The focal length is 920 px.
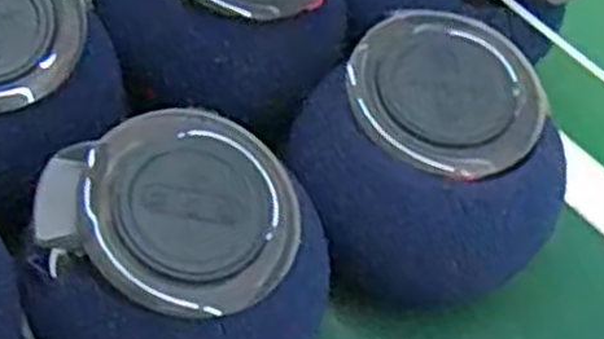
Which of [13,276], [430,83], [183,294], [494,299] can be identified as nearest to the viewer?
[183,294]

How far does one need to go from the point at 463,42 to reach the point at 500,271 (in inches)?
4.50

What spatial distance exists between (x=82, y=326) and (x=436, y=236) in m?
0.171

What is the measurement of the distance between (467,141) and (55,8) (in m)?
0.201

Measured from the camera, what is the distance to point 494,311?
483 millimetres

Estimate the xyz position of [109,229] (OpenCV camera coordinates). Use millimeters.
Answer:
(-75, 24, 354)

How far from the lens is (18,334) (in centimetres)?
39.7

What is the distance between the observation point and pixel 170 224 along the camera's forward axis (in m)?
0.365

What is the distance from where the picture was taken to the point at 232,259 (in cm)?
36.4

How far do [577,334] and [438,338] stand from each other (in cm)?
7.7

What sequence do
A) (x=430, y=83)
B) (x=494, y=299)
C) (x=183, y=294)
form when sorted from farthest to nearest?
(x=494, y=299), (x=430, y=83), (x=183, y=294)

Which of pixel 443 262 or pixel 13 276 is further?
pixel 443 262

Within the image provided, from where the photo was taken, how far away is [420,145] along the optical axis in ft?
1.399

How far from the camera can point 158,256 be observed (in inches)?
14.06

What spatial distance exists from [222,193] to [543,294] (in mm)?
206

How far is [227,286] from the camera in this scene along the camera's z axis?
0.359 metres

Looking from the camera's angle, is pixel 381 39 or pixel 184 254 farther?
pixel 381 39

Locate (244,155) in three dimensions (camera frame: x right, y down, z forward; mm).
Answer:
(-25, -6, 391)

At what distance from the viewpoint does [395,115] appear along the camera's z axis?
0.428 metres

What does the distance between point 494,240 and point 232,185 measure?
139 millimetres

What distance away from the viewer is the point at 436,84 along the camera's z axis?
1.442ft

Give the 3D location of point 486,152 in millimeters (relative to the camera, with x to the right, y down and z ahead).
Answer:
(83, -8, 422)
